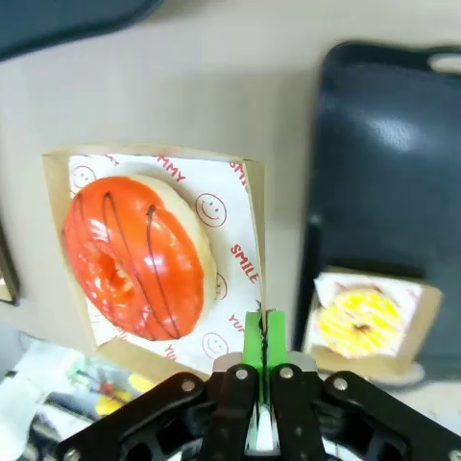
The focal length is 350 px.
(1) To look directly at the glossy red donut near (134, 240), should a person sharing the camera's viewpoint turn left or right?
Solution: left
(2) For an observer opposite the camera and looking at it, does the yellow donut near (360, 324) appear to the right of the glossy red donut near (134, 240)?
Solution: no
(3) If a sensor reports each object's distance from the lens in meters, which reading would be lower, the glossy red donut near (134, 240) or the yellow donut near (360, 324)?
Solution: the glossy red donut
(4) Moving at the same steady speed straight from the camera, which could the gripper reach last, the yellow donut near (360, 324) or the glossy red donut near (134, 240)?
Solution: the yellow donut
(5) To move the black plastic tray near (437, 173) toward the middle of the image, do I slide it left or right?
Solution: left
